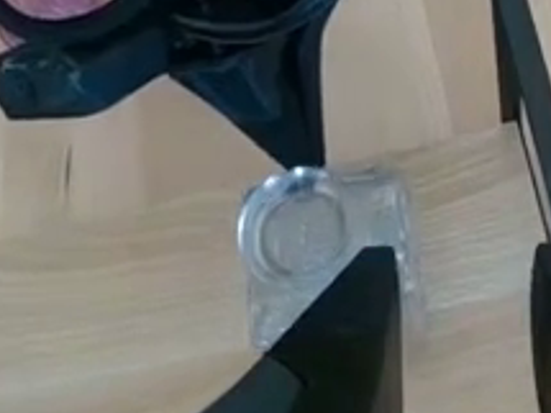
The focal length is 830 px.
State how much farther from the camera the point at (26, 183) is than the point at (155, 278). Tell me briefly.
The point at (26, 183) is farther by 10 cm.
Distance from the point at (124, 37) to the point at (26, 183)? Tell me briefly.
That's roughly 31 cm.
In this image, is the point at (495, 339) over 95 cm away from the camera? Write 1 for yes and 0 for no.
0
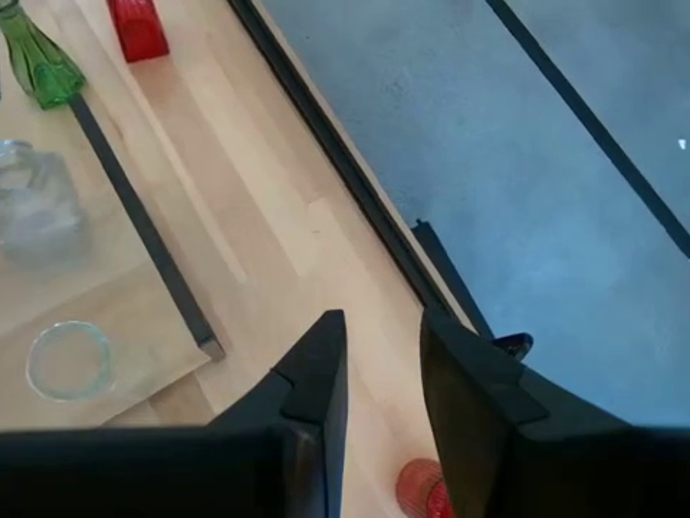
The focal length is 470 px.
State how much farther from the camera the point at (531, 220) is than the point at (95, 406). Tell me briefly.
The point at (531, 220) is farther by 118 cm.
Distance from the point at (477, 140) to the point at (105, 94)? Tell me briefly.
That's roughly 134 cm.
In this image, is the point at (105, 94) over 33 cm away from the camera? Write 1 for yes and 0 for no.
1
